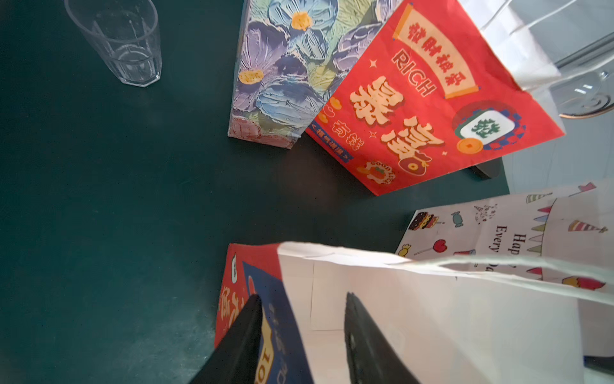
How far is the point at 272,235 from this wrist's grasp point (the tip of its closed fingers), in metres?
0.25

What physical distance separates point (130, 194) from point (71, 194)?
0.06m

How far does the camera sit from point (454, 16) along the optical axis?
0.19 metres

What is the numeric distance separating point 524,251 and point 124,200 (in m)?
0.50

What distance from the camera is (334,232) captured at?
1.260ft

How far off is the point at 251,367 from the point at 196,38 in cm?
44.6

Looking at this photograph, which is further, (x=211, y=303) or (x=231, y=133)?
(x=231, y=133)

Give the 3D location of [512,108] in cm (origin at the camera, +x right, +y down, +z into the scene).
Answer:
(20.9, -7.2, 21.4)

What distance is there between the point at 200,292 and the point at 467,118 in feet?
1.27

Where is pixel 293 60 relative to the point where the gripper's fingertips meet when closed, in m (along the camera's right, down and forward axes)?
(-0.010, -0.159, 0.105)

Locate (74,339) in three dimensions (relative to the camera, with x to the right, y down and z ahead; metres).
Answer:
(-0.248, 0.156, 0.232)

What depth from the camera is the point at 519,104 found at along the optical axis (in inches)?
8.20

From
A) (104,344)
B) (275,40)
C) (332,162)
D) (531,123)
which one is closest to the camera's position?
(275,40)

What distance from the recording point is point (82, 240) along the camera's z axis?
252 mm

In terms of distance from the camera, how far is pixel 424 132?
287 mm

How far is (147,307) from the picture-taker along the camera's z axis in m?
0.26

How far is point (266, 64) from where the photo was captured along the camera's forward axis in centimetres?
20.5

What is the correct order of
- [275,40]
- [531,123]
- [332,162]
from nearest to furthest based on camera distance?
[275,40], [531,123], [332,162]

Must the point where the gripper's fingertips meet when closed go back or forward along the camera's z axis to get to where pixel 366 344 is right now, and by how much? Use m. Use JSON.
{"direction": "back", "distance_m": 0.027}

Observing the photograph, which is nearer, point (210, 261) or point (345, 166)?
point (210, 261)

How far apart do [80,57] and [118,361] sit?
1.207 feet

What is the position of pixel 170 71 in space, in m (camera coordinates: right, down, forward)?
(-0.209, -0.167, 0.338)

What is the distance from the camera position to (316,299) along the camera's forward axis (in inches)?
13.15

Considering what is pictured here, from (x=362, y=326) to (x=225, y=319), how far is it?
0.20m

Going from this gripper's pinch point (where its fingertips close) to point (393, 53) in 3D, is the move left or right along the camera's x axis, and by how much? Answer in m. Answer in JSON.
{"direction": "right", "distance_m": 0.100}

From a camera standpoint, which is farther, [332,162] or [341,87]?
[332,162]

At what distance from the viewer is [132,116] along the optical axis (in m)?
0.30
